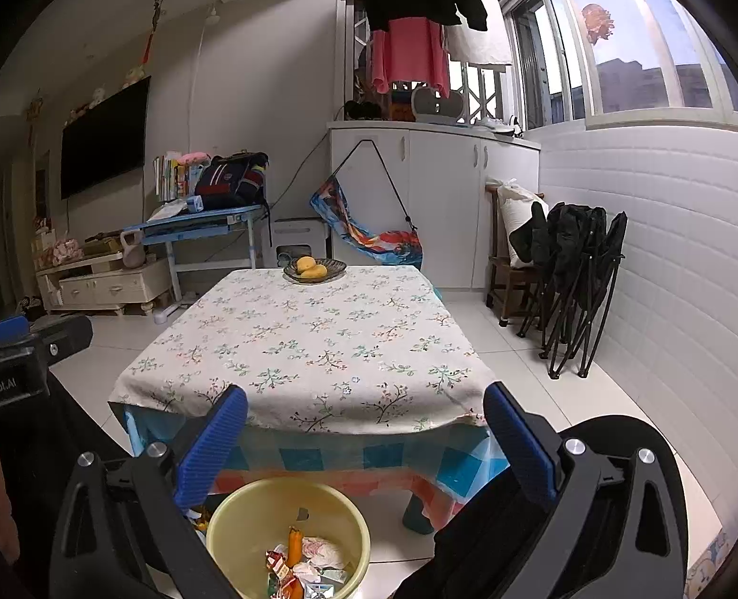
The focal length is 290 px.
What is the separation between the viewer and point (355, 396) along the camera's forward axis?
11.60 inches

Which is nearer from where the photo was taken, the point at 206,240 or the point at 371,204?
the point at 371,204

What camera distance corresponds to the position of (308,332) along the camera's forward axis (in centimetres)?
42.6

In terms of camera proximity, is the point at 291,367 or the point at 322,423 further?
the point at 291,367

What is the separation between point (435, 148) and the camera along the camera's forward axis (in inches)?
51.93

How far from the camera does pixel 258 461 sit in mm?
334

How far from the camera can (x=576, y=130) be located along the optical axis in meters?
0.96

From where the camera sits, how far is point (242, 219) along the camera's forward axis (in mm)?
1279

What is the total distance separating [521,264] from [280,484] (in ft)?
4.28

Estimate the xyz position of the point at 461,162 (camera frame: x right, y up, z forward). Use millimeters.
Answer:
(479, 714, 1347)

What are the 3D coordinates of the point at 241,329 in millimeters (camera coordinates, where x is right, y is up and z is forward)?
(-203, -47, 431)

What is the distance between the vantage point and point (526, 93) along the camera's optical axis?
139.6 centimetres

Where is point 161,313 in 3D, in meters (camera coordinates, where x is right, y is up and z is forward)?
(-1.182, -0.070, 1.356)

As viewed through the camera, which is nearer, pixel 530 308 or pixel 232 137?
pixel 530 308

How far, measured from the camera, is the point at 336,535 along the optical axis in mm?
372

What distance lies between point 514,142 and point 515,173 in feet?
0.60

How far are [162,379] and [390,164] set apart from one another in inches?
53.39

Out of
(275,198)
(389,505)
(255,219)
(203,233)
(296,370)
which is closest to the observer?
(296,370)

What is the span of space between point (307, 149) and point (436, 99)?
830 millimetres

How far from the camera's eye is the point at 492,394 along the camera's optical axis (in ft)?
0.33

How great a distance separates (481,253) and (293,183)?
1.14m

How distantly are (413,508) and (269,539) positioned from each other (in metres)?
0.28

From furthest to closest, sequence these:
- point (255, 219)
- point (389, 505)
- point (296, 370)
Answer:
point (255, 219) → point (389, 505) → point (296, 370)
